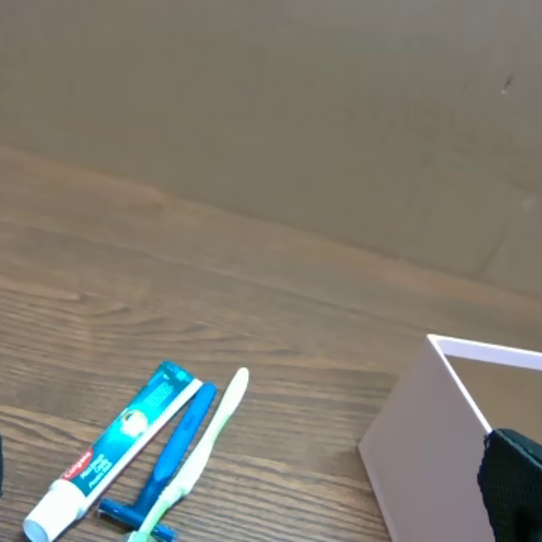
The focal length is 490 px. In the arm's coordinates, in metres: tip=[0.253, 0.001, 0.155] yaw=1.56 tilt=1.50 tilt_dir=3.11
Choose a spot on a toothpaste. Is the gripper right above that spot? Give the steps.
Toothpaste: at (172, 386)
Going straight down, the gripper lands: below the picture
Offset right in the picture ≈ -0.001 m
Offset up in the picture ≈ 0.172 m
Picture right, in the arm's axes = (cos(yaw), sin(yaw)) = (cos(1.56), sin(1.56)) = (0.011, 1.000)
Picture up, in the arm's axes = (-sin(yaw), cos(yaw)) = (-1.000, 0.011)
Move = offset right × picture right + offset up × picture up = -0.001 × (0.011, 1.000) + 0.172 × (-1.000, 0.011) = (-0.172, 0.001) m
Target = tip + move = (0.253, 0.001) + (-0.172, 0.001) = (0.081, 0.002) m
Distance to move = √((-0.172)² + 0.001²) = 0.172 m
Lined up (within 0.02 m)? 0.172 ≥ 0.02, so no
